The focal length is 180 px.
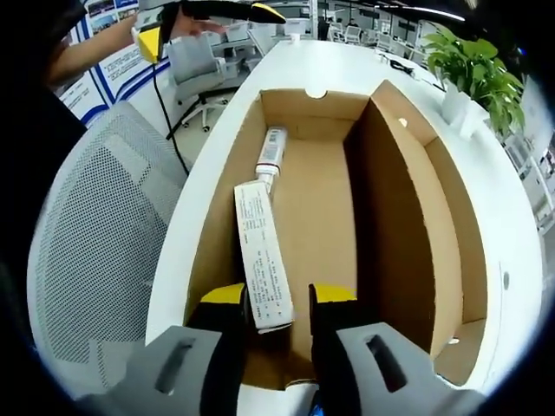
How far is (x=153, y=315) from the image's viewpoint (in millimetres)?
153

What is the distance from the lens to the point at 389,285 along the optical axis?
128 millimetres

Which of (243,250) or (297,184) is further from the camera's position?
(297,184)

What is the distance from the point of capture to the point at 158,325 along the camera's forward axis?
0.483 feet

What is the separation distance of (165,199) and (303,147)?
0.247 m

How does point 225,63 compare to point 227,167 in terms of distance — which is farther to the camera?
point 225,63

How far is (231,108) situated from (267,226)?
1.110 ft

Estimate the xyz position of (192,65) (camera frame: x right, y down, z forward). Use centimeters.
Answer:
(-87.7, -143.8, 131.6)

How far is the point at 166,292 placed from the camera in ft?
0.559

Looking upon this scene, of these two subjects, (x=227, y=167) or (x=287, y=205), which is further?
(x=287, y=205)

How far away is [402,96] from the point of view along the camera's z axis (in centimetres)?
18.2

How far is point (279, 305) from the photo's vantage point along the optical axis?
101 mm

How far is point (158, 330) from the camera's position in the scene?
14.4cm

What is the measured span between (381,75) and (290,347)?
0.819m

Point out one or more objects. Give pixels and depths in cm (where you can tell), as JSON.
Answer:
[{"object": "small tube", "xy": [271, 148], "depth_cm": 22.8}, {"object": "grey mesh chair", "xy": [96, 260]}, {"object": "white carton", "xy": [264, 250], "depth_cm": 12.1}]

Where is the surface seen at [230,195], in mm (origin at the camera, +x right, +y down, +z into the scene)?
(-40, -8, 148)

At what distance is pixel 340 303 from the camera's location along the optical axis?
8.0 cm

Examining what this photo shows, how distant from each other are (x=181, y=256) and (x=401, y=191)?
9.65 inches
